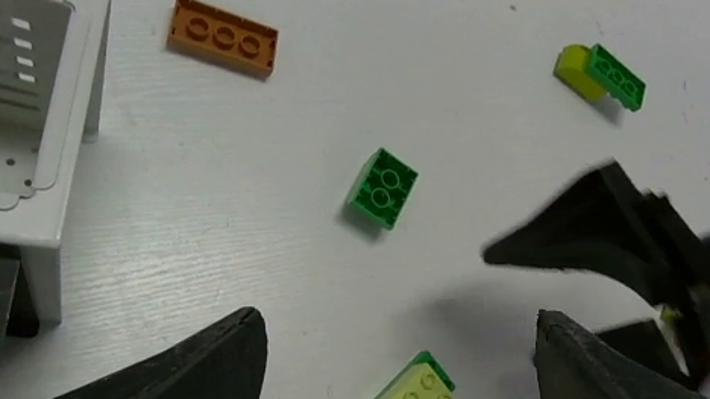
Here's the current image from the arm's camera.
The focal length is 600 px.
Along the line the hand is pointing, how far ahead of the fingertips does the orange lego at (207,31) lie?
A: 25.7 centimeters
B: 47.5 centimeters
A: 25.7 centimeters

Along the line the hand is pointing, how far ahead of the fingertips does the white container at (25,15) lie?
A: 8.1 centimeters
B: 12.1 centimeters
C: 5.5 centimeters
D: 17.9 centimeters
B: 12.1 centimeters

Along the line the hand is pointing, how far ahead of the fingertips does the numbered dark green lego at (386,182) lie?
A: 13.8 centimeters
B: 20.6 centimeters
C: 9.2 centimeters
B: 20.6 centimeters

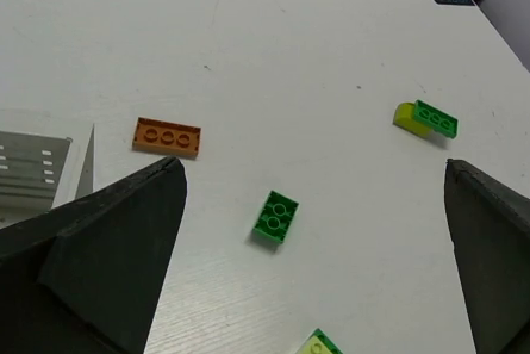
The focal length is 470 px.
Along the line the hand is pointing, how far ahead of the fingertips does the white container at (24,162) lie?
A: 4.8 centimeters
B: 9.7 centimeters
B: 9.7 centimeters

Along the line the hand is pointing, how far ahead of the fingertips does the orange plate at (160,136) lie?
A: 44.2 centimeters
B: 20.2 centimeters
B: 20.2 centimeters

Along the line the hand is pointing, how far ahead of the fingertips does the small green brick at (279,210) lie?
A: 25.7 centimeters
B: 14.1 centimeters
B: 14.1 centimeters

